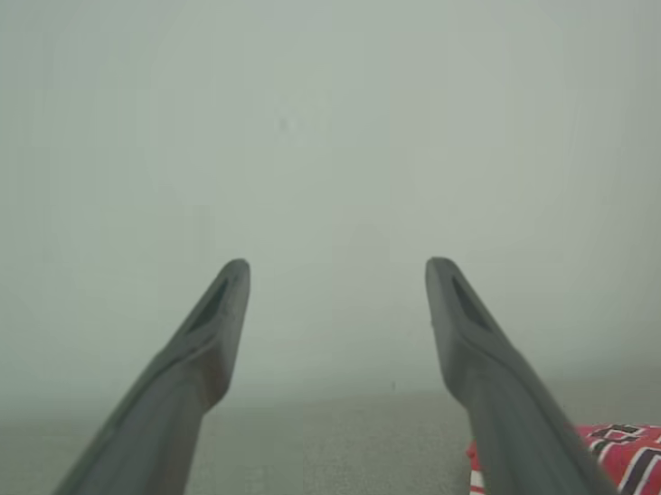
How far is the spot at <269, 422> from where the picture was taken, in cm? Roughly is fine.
Around 37 cm.

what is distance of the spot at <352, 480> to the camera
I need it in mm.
The spot at <352, 480> sits about 308 mm away.

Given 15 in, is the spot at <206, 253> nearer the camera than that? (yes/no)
No

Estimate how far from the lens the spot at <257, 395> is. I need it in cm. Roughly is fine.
55 cm.

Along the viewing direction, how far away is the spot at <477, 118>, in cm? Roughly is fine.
Estimated at 51 cm.

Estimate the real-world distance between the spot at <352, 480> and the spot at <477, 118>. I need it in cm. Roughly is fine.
Straight line: 41 cm.

